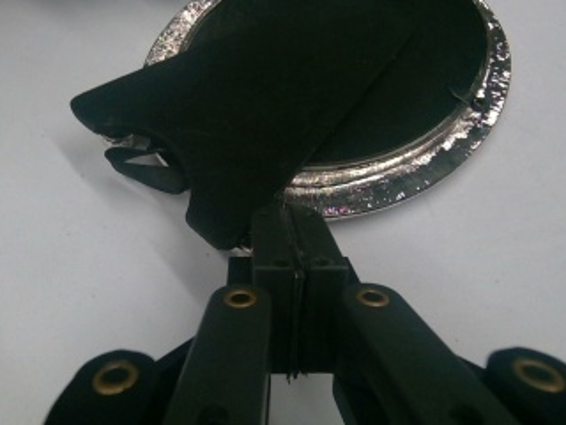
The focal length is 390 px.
Input: Please estimate how far the point at (503, 195) lies from the shiny tray at (485, 115). Roughly is fine.
Output: approximately 1 inch
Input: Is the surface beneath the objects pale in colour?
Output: Yes, it is pale.
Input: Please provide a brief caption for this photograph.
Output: Gripper beside a dark object on a shiny-rimmed round item
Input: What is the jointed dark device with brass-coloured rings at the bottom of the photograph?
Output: It is a robotic or hand-held gripper with its jaws brought together.
